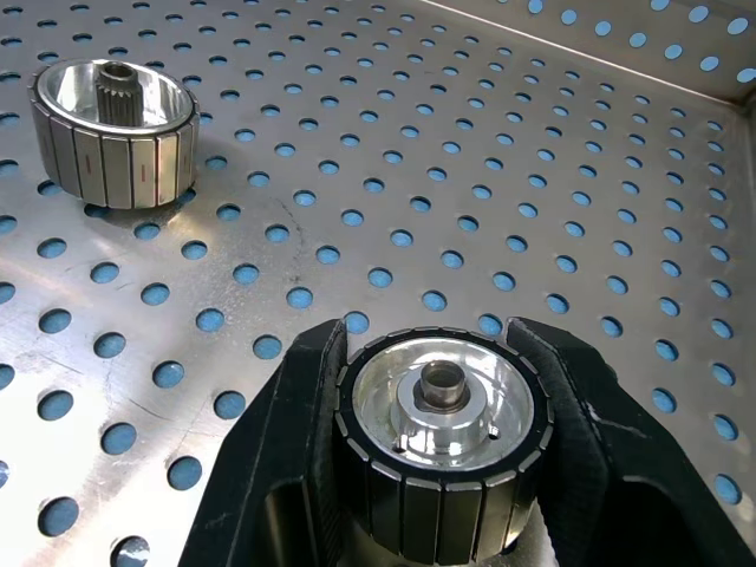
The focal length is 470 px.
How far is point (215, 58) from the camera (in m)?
0.183
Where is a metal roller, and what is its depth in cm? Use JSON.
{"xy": [116, 123], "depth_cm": 11.8}
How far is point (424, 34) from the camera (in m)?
0.214
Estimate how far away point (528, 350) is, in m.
0.089
